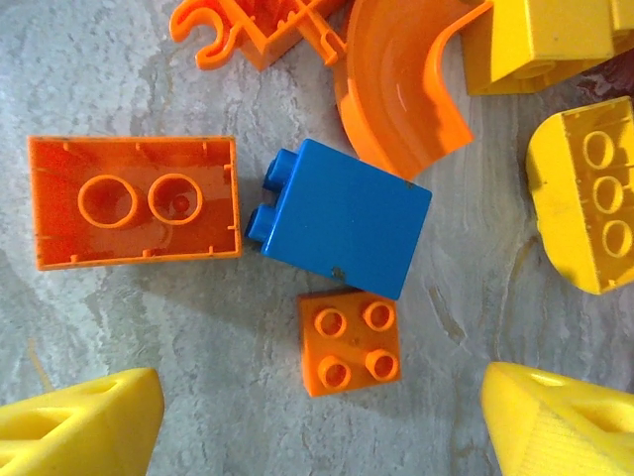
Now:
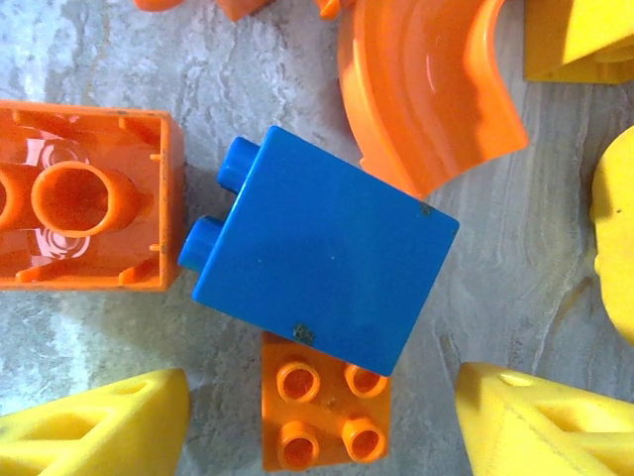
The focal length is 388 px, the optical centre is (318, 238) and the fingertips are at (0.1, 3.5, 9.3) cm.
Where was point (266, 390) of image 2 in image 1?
[307, 331]
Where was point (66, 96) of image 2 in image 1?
[145, 133]
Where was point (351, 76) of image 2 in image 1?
[347, 103]
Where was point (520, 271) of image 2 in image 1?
[482, 235]
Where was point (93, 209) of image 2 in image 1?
[184, 207]
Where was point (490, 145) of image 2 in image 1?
[448, 142]
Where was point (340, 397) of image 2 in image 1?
[361, 334]
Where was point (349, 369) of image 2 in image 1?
[366, 311]
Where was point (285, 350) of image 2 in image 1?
[318, 303]
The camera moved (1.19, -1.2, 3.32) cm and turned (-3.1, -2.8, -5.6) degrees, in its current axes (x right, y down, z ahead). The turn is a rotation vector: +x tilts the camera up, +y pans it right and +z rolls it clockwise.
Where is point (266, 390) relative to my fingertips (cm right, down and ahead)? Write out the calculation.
Same point in image 1: (307, 331)
Lens distortion: small
Corrected for the turn = (307, 331) rotated by (3.1, 2.8, 5.6) degrees = (318, 308)
Disparity in y = 308 − 390 = -82 px
Pixels from centre = 308 − 238 = 70 px
Depth = (focal length × move down − pixels from centre × move ahead) / disparity = (388 × (-1.2) − 70 × 3.32) / (-82) = (-465.6 − 232.4) / (-82) = -698 / (-82) = 8.5 cm
Right of the camera = (x − centre x) × depth / focal length = (266 − 318) × 8.5 / 388 = -1.1 cm
Down from the camera = (y − centre y) × depth / focal length = (390 − 238) × 8.5 / 388 = 3.3 cm
From the fingertips = (right, down, depth) − fingertips = (-1.1, 3.3, 8.5) − (0.1, 3.5, 9.3) = (-1.2, -0.2, -0.8) cm
Between the fingers? yes
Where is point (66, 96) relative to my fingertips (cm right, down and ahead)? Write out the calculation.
Same point in image 1: (145, 133)
Lens distortion: small
Corrected for the turn = (145, 133) rotated by (3.1, 2.8, 5.6) degrees = (176, 97)
Disparity in x = 176 − 66 = 110 px
Pixels from centre = 176 − 318 = -142 px
Depth = (focal length × move right − pixels from centre × move ahead) / disparity = (388 × 1.19 − (-142) × 3.32) / 110 = (461.72 − (-471.44)) / 110 = 933.16 / 110 = 8.5 cm
Right of the camera = (x − centre x) × depth / focal length = (66 − 318) × 8.5 / 388 = -5.5 cm
Down from the camera = (y − centre y) × depth / focal length = (96 − 238) × 8.5 / 388 = -3.1 cm
From the fingertips = (right, down, depth) − fingertips = (-5.5, -3.1, 8.5) − (0.1, 3.5, 9.3) = (-5.6, -6.6, -0.8) cm
Between the fingers? no
